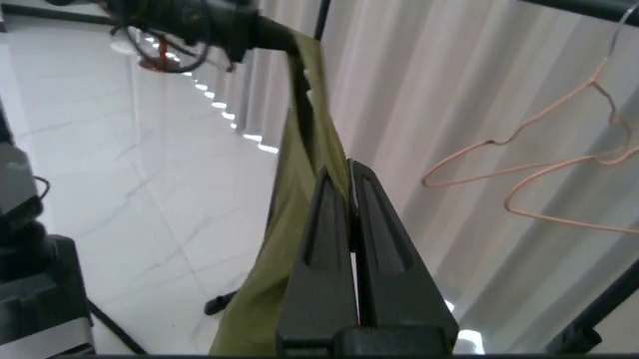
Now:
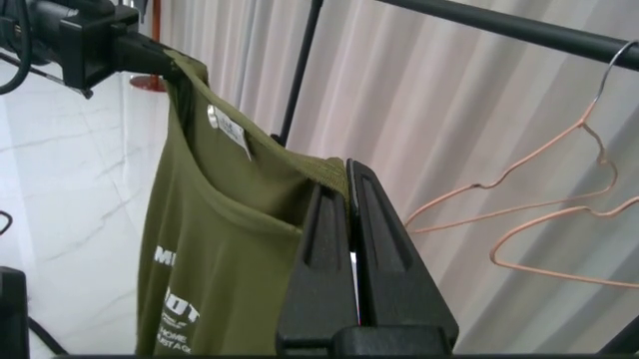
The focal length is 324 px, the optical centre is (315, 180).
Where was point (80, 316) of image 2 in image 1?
[115, 285]
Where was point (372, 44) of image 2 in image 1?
[382, 14]
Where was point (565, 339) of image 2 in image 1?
[576, 297]
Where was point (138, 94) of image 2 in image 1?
[146, 76]
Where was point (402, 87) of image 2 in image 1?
[413, 57]
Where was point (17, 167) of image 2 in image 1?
[41, 150]
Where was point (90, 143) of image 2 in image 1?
[106, 125]
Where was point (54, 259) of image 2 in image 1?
[86, 235]
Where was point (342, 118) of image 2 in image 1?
[353, 91]
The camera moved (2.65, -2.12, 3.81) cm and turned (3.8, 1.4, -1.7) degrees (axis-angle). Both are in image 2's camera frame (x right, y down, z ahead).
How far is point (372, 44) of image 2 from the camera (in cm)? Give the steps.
In image 1: (382, 14)
Lens distortion: small
With the camera's turn undone = (382, 14) rotated by (-3.8, -1.4, 1.7) degrees = (376, 43)
Disparity in x = 376 − 372 = 4 px, too small to triangulate
Depth by eye ≈ 133.7 cm
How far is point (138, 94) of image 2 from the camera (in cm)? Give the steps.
In image 1: (146, 76)
Lens distortion: small
With the camera's turn undone = (146, 76) rotated by (-3.8, -1.4, 1.7) degrees = (142, 93)
Disparity in x = 142 − 138 = 4 px, too small to triangulate
Depth by eye ≈ 277.7 cm
